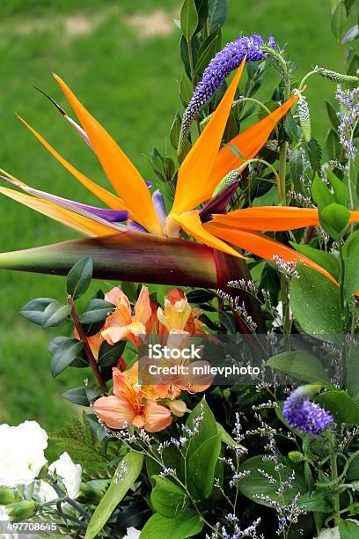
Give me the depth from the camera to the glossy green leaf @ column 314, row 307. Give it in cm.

Roughly 67.7 centimeters.

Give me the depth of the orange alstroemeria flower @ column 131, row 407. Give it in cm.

Roughly 72.9 centimeters.

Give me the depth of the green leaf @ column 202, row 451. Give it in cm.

Roughly 70.2 centimeters.

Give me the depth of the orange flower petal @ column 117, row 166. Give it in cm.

Roughly 74.9 centimeters.

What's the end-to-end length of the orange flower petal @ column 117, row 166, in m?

My estimate is 0.111 meters.

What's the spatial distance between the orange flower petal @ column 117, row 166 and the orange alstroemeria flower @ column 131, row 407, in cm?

Just about 14.0 centimeters.

